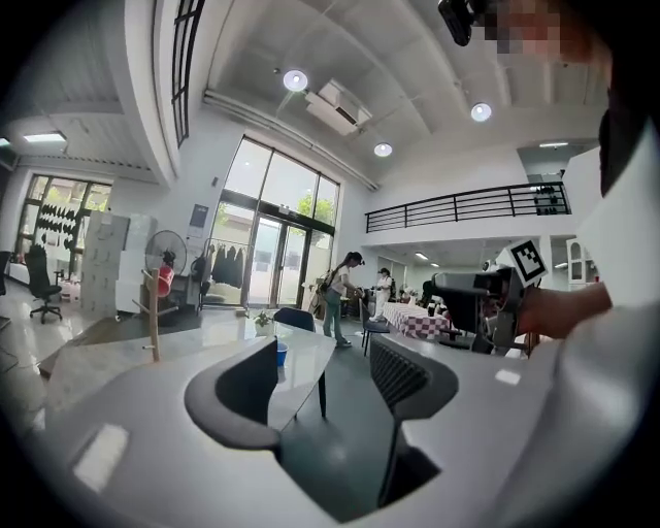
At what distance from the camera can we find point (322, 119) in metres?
3.35

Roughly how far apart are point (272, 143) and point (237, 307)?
452.3 centimetres

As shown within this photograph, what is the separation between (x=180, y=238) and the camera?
2372mm

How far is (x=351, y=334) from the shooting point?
301.8 centimetres

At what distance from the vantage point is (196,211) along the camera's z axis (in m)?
2.58

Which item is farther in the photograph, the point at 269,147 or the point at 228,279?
the point at 269,147

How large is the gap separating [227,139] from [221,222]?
6.870 feet

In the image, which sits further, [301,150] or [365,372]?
[301,150]

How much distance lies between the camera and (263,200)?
379.1cm

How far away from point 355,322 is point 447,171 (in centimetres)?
531.5

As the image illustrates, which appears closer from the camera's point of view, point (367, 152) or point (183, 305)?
point (183, 305)

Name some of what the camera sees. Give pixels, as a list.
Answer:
- tree (153, 319)

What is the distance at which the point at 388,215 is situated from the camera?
17.200ft

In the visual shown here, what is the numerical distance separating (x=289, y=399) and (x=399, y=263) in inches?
317.80

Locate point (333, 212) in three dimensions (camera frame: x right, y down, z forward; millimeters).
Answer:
(287, -1685, 5335)

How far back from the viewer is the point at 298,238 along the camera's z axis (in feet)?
14.72

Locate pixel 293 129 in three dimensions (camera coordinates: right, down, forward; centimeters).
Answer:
(-86.4, -355.4, 342.5)

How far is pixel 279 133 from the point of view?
3.49 m
